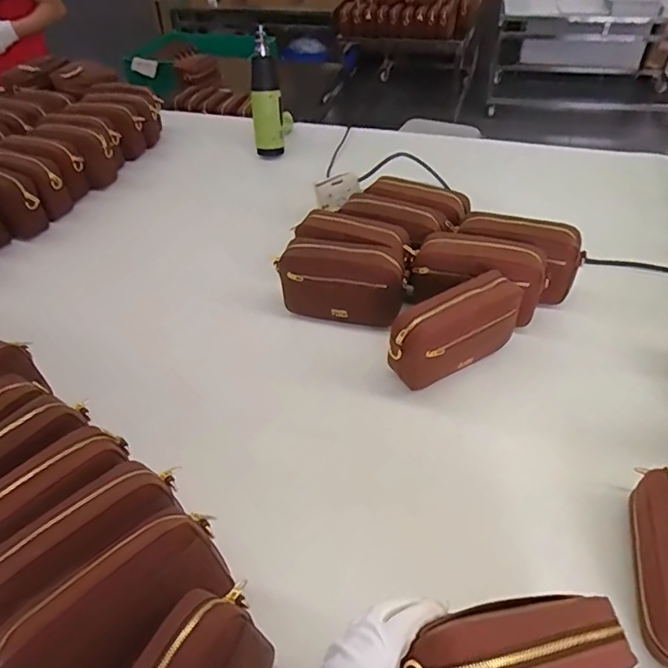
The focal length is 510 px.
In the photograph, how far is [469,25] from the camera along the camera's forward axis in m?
2.450

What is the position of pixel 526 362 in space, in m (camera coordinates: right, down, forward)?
(0.279, 0.041, 0.740)

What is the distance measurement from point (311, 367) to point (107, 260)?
0.662 m

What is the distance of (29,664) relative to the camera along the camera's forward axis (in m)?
0.412

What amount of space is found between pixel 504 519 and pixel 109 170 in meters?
1.134

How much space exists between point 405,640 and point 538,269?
20.93 inches

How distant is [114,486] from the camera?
1.687ft

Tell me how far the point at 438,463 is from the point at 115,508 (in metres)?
0.422

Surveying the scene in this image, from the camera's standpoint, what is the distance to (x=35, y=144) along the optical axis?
3.539 feet

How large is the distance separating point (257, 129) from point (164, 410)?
736 millimetres

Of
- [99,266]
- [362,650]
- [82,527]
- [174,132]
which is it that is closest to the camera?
[362,650]

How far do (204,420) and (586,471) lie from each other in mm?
523

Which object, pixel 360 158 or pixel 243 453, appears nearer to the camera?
pixel 243 453

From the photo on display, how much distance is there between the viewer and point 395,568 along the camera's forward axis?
65.6cm

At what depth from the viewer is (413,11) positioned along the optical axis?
229.4cm

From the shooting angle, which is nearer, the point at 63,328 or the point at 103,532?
the point at 103,532

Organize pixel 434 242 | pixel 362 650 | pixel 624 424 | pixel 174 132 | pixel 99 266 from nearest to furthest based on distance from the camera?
pixel 362 650 → pixel 624 424 → pixel 434 242 → pixel 99 266 → pixel 174 132

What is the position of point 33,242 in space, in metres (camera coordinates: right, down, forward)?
(-0.621, -0.189, 1.053)

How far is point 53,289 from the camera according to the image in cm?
109.8

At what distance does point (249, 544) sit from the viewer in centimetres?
68.6

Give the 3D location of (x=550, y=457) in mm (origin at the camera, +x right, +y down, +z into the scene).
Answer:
(281, 161, 661)

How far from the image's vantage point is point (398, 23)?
2310mm

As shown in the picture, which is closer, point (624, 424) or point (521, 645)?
point (521, 645)
